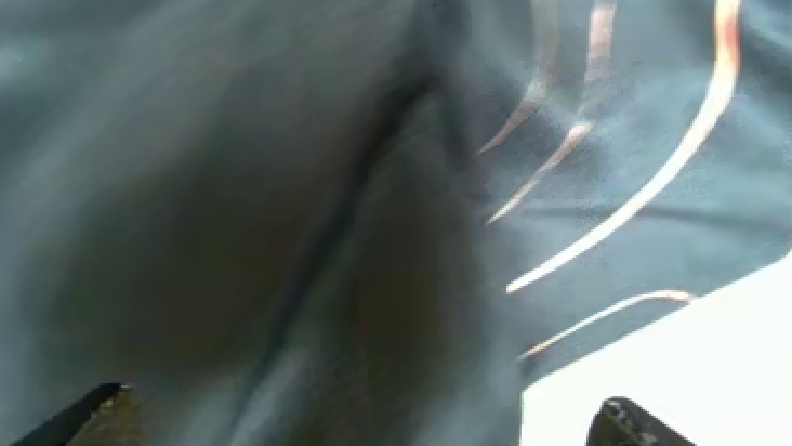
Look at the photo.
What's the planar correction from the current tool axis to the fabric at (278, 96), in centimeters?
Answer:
left 1.5 centimeters; up 3.0 centimeters
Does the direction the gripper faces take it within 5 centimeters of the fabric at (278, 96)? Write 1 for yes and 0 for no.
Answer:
1
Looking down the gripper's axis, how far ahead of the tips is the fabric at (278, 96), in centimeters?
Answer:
4.7 centimeters
